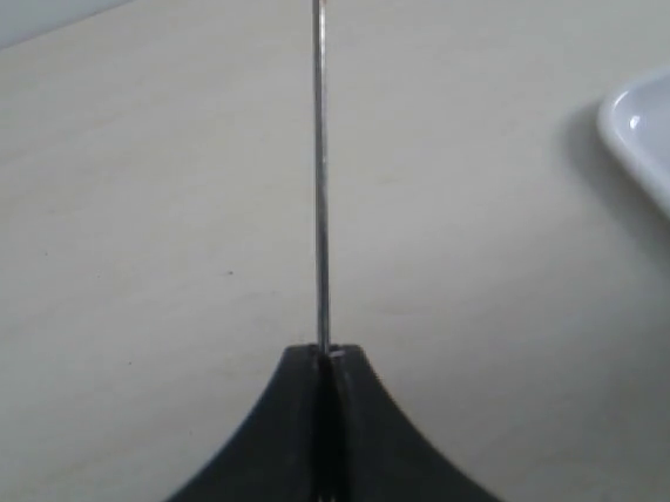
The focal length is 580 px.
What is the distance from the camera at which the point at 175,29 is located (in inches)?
14.12

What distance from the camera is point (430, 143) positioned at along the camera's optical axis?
0.950 feet

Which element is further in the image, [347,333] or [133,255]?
[133,255]

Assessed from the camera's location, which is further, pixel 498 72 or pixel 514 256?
pixel 498 72

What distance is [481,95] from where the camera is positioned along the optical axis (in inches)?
11.90

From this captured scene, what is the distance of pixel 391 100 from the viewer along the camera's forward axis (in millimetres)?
308

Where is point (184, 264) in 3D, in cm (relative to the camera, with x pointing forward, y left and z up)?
(27.0, 7.1, -0.6)

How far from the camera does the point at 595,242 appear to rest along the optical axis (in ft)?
0.828

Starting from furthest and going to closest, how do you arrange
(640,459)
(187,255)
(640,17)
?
(640,17) > (187,255) > (640,459)

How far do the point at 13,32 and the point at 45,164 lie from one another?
12.2 centimetres

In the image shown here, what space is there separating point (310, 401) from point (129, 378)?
0.175 metres

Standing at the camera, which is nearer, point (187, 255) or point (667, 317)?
point (667, 317)

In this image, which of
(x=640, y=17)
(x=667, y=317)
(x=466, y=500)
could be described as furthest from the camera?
(x=640, y=17)

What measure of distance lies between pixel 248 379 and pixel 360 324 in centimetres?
5.2

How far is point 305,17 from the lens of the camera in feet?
1.149

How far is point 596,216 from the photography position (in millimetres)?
259

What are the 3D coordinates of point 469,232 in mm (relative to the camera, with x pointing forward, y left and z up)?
(262, -61, 8)

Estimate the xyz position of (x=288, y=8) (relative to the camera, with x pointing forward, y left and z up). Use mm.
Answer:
(357, 29, 151)

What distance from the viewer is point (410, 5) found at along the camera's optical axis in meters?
0.345

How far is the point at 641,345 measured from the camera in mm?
228

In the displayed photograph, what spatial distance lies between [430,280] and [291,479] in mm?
186

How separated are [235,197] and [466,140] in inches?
4.67

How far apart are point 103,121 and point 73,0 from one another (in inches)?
4.18
